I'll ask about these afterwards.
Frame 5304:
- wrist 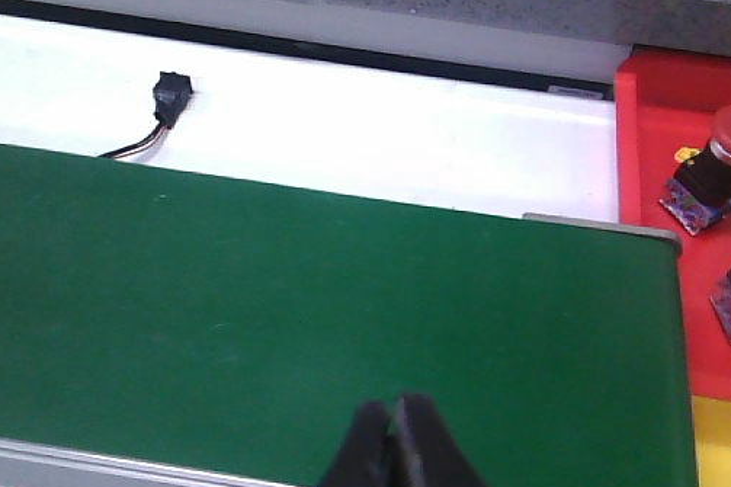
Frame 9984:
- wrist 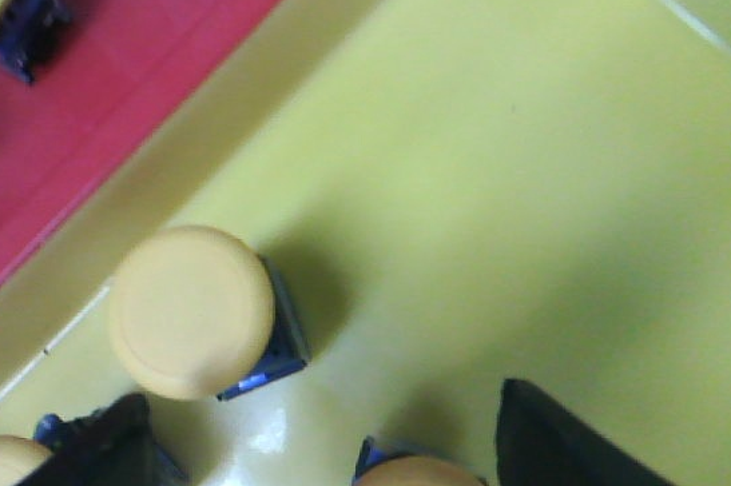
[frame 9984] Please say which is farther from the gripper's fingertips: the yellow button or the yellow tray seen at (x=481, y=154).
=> The yellow tray.
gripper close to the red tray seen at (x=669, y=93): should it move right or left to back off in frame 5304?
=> Left.
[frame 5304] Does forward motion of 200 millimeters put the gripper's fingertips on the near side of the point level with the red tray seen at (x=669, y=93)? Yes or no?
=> Yes.
